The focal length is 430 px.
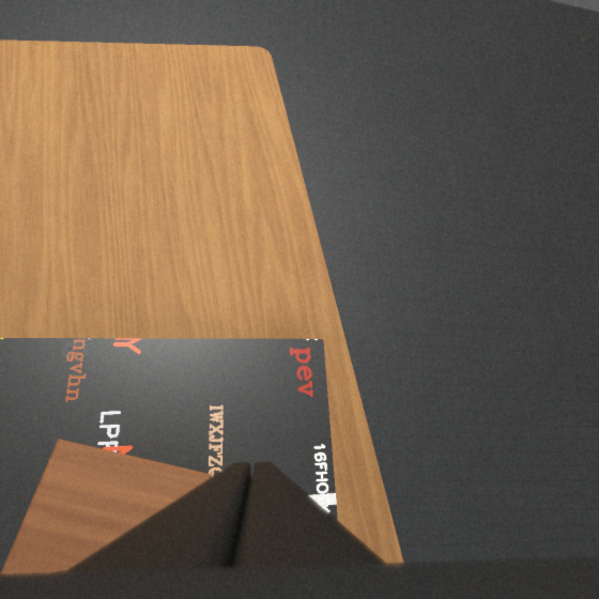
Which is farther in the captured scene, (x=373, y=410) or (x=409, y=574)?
(x=373, y=410)

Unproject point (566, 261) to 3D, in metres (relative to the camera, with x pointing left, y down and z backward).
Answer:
(-0.216, -0.031, -0.346)

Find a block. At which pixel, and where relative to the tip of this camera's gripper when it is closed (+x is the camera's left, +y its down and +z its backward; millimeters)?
[91,505], offset (65, 31, -52)

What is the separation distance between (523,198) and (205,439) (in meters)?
0.318

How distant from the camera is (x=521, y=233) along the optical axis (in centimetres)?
34.7

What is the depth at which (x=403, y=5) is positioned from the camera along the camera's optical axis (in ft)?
1.405

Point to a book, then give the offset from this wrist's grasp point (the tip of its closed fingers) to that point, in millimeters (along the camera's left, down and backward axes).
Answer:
(164, 409), offset (61, 15, -125)

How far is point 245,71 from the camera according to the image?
1.152ft

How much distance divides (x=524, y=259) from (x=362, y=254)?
0.445 ft

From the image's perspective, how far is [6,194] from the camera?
0.271 metres

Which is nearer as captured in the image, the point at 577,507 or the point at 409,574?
the point at 409,574

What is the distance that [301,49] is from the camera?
37.6 cm

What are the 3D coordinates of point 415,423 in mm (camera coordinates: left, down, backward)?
(-73, 78, -271)

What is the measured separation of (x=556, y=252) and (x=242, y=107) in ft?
0.912

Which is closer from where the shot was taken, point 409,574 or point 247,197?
point 409,574

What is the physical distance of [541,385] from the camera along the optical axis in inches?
11.77

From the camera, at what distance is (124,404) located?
226 mm

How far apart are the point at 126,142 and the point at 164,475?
0.777 feet

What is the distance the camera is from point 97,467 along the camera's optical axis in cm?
16.1
